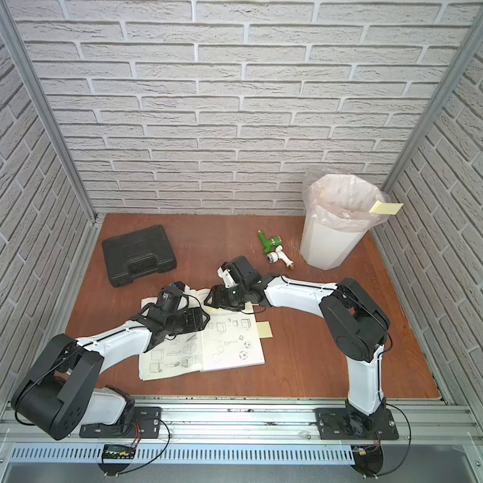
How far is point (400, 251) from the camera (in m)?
1.076
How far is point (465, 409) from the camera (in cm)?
79.2
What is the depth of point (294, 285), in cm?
64.3
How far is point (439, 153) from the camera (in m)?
0.890
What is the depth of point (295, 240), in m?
1.151
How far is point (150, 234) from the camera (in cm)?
109.1
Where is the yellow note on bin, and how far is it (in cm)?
(380, 208), 88.3 cm
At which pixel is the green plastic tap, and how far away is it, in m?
(269, 245), 1.113 m
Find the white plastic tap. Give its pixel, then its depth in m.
(272, 257), 1.052 m
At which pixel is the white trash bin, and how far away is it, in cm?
(334, 221), 84.5 cm
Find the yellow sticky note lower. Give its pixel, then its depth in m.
(264, 328), 0.909 m
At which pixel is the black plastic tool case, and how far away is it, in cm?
(128, 256), 102.3 cm
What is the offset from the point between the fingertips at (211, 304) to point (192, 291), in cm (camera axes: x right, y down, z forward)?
-6.4, -3.6, 4.1
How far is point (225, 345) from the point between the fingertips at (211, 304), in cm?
13.3
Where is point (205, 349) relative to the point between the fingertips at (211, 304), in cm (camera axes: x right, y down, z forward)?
-1.8, 11.9, -7.2
